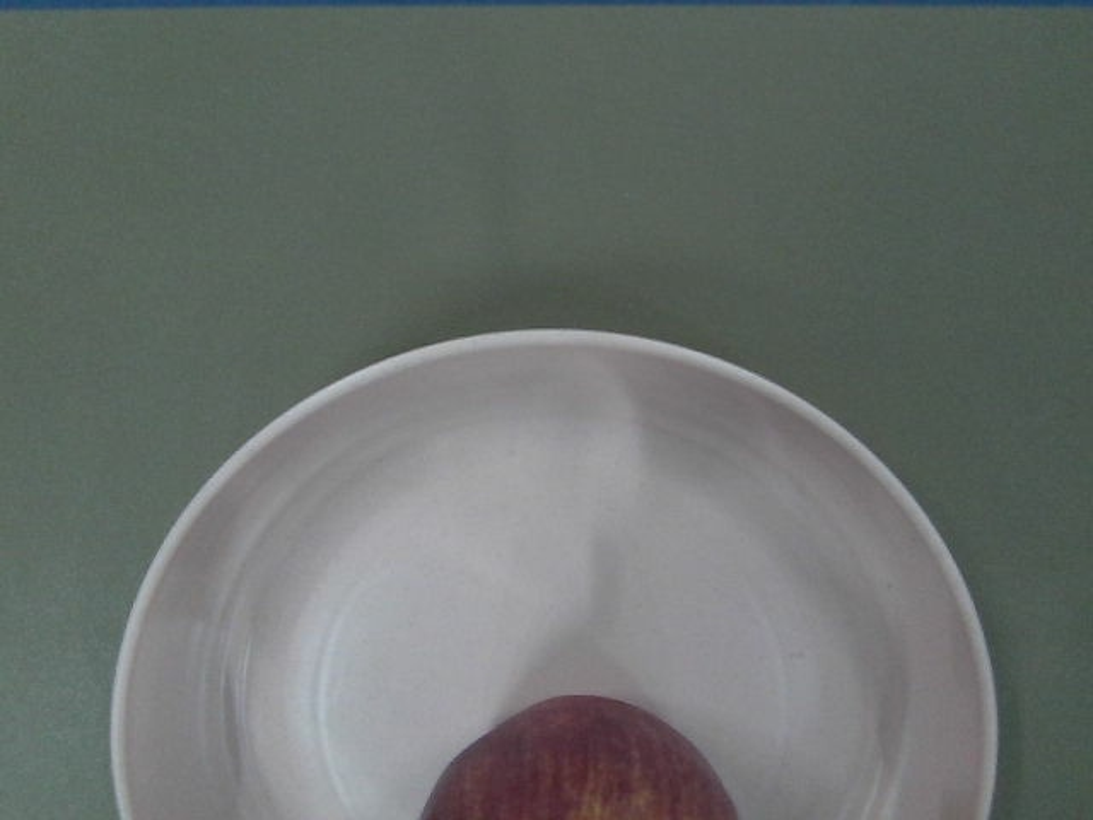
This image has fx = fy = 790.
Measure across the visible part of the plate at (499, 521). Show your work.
Actual span ≈ 17.1 cm
Opposite edges: (149, 574), (958, 574)
Span in pixels = 958 − 149 = 809 px
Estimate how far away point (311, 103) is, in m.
0.184
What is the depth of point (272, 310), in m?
0.192
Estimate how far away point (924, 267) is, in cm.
18.8
